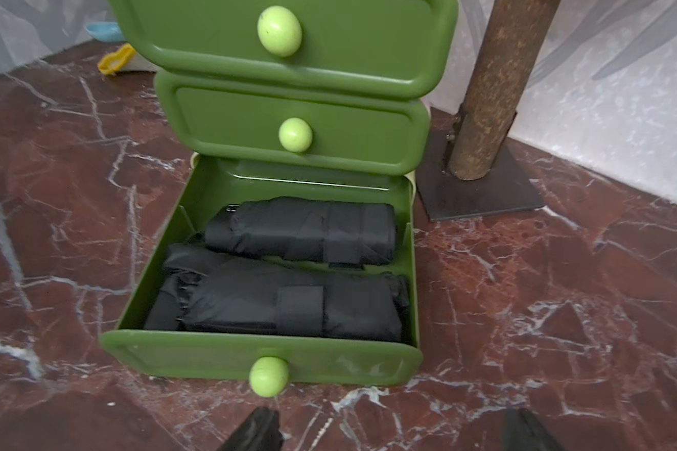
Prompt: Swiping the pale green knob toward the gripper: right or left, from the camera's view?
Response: right

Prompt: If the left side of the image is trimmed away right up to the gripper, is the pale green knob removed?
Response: yes

